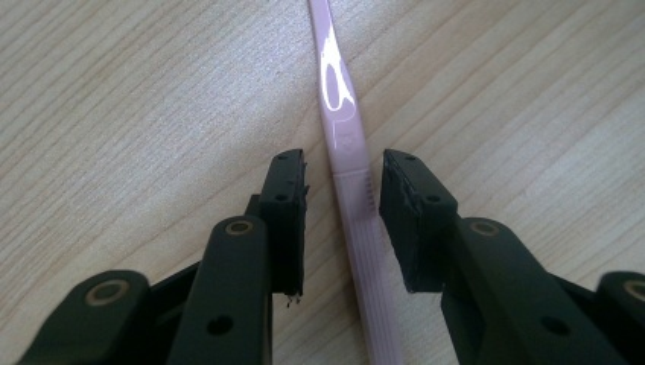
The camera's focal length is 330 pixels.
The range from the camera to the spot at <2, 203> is 112 mm.
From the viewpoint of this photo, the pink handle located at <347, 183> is 115 mm away.
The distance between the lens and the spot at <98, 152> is 111 mm.
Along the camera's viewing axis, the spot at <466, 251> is 67 mm out.
